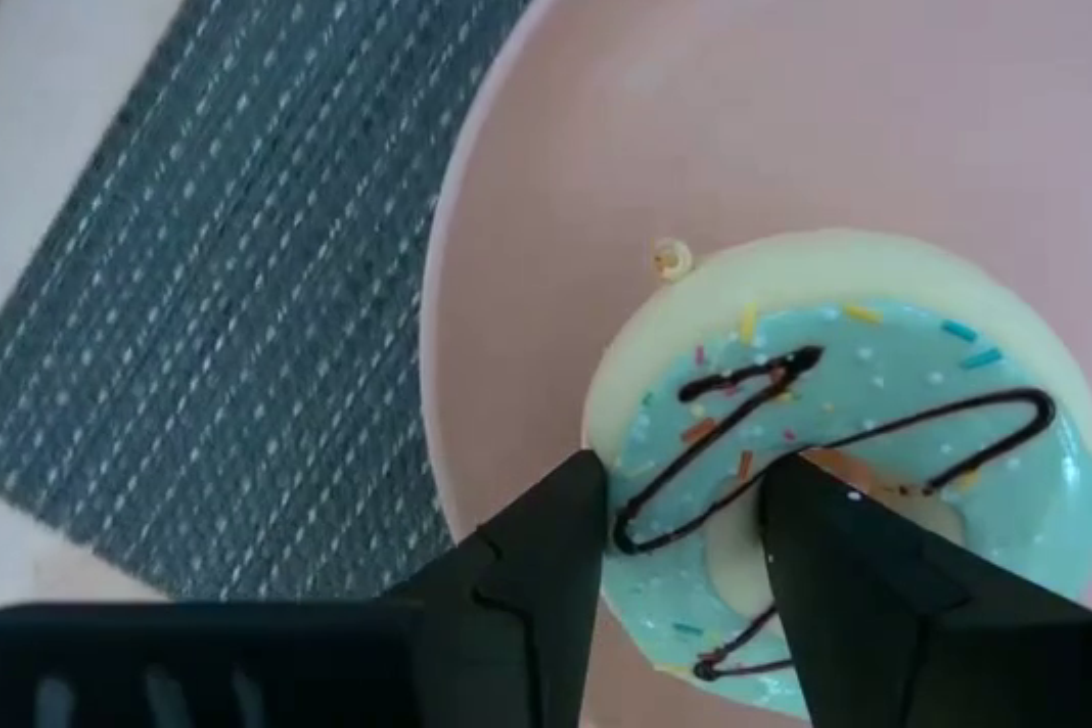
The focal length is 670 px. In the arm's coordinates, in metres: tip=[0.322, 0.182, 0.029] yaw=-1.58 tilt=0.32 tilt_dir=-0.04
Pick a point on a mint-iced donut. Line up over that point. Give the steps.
Mint-iced donut: at (837, 340)
Spot straight below the gripper: (687, 482)
Error right in the picture ~ 0.018 m
Error up in the picture ~ 0.023 m
Picture right, in the arm's axes = (cos(yaw), sin(yaw)) = (cos(-1.58), sin(-1.58)) = (-0.009, -1.000)
Picture up, in the arm's axes = (-sin(yaw), cos(yaw)) = (1.000, -0.009)
Move = error right * picture right + error up * picture up = 0.018 * (-0.009, -1.000) + 0.023 * (1.000, -0.009) = (0.023, -0.018) m
New position = tip + move = (0.322, 0.182) + (0.023, -0.018) = (0.345, 0.164) m
Length of the move = sqrt(0.023**2 + (-0.018)**2) = 0.029 m
Lined up already (within 0.02 m)? 0.029 >= 0.02, so no
